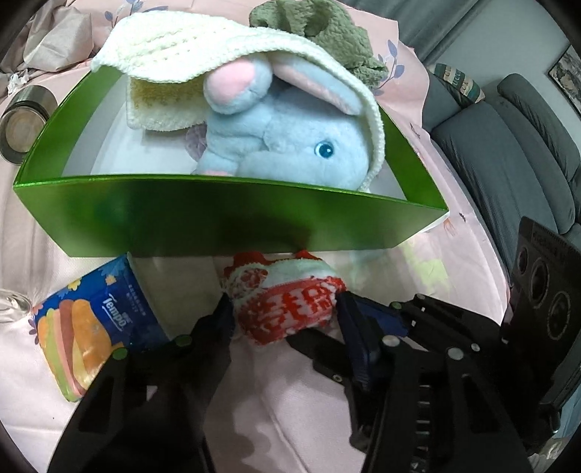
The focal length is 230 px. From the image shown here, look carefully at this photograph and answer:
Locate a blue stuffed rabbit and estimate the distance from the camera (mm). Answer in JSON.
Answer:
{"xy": [289, 144], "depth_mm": 93}

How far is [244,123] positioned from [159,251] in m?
0.080

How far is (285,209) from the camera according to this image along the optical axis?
0.328 ft

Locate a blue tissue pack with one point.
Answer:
(89, 327)

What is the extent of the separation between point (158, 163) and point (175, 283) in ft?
0.300

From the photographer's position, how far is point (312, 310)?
0.098 meters

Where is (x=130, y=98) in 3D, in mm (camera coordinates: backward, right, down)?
(-92, -96, -83)

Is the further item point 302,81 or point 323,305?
point 323,305

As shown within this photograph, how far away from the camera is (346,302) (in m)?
0.102

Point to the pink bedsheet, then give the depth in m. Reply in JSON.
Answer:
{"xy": [308, 405], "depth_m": 0.107}

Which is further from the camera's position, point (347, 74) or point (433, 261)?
point (433, 261)

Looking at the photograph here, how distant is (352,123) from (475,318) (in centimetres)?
15.2

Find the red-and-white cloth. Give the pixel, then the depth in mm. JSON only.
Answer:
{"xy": [285, 301], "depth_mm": 95}

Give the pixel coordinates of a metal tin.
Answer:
[22,122]

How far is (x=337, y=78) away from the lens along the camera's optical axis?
0.244 ft

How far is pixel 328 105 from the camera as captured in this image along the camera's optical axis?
0.296 ft

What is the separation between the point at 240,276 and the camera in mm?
105

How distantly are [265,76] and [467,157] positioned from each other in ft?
2.850

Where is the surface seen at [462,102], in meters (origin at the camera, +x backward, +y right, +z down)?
(-0.701, 0.809, -0.638)

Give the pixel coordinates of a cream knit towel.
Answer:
(186, 45)

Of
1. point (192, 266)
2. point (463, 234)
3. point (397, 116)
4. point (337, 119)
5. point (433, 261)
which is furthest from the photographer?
point (397, 116)

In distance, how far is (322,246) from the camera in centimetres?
15.7

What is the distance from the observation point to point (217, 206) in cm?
8.6
